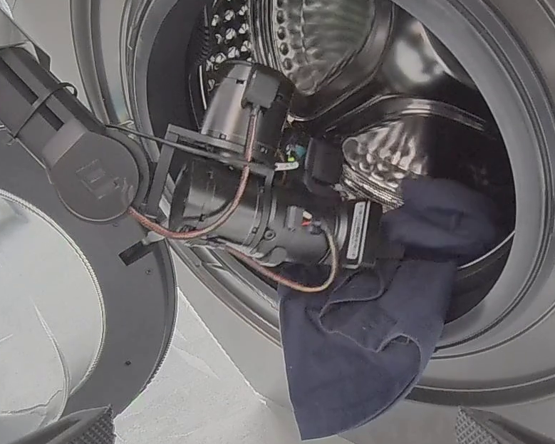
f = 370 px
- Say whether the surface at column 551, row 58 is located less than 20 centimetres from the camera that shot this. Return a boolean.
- true
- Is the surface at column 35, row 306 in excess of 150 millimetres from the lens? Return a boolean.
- true
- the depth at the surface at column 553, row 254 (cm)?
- 15.7 centimetres
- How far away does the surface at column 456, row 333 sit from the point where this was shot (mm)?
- 233 millimetres
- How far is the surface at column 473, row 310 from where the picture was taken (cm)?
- 21.4 centimetres
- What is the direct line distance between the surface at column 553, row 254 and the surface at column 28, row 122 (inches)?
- 11.7 inches
